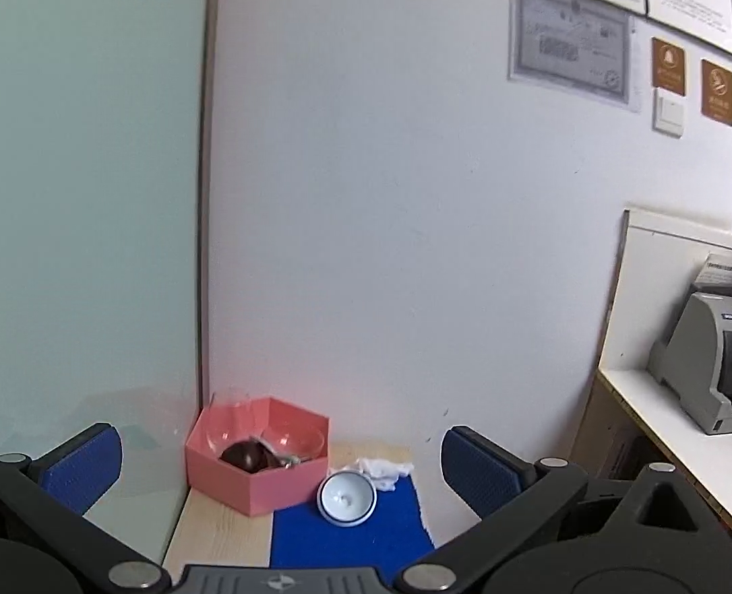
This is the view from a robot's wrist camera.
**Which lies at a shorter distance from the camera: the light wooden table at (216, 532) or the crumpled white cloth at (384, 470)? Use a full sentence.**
Of the light wooden table at (216, 532) and the crumpled white cloth at (384, 470), the camera is closer to the light wooden table.

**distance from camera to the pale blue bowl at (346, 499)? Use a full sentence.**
The image puts the pale blue bowl at (346, 499) at a depth of 84.1 centimeters.

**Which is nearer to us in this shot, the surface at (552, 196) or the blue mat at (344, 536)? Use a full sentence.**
For the surface at (552, 196) versus the blue mat at (344, 536), closer to the camera is the blue mat at (344, 536).

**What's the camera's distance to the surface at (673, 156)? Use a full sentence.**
The z-distance from the camera to the surface at (673, 156) is 93.0 centimeters.

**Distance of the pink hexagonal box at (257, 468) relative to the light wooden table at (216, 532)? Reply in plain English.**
Straight-line distance, the light wooden table at (216, 532) to the pink hexagonal box at (257, 468): 14.1 centimeters.

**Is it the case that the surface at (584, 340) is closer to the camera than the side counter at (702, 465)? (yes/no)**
no

